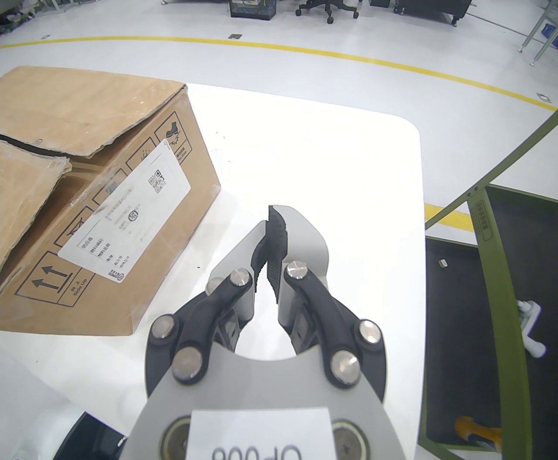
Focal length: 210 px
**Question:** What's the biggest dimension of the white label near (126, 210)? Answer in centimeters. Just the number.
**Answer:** 12.5

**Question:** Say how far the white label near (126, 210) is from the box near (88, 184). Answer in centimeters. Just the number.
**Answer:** 3.9

